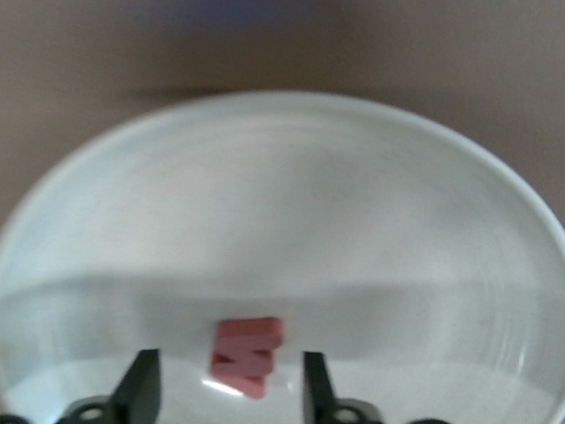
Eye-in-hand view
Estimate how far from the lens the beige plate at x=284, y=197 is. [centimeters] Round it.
Around 14cm.
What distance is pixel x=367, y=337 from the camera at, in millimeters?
Around 168mm.
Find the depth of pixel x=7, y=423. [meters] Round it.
Around 0.11m.
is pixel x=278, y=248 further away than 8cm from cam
Yep.
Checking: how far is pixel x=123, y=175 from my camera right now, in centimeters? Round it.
Around 13cm.
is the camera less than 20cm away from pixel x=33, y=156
Yep.
